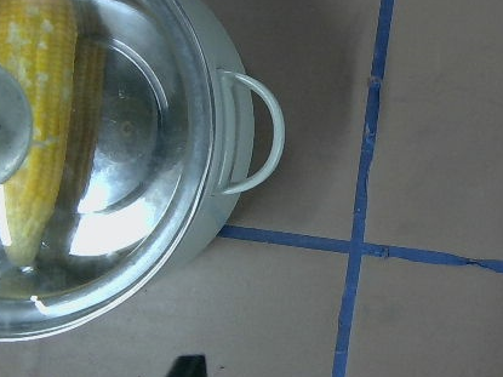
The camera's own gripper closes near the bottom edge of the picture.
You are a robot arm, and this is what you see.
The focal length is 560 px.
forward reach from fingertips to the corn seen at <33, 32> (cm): 21
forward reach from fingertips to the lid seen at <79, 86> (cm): 23
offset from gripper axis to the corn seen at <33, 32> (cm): left: 20 / up: 12
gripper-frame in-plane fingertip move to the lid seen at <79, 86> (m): left: 0.19 / up: 0.08
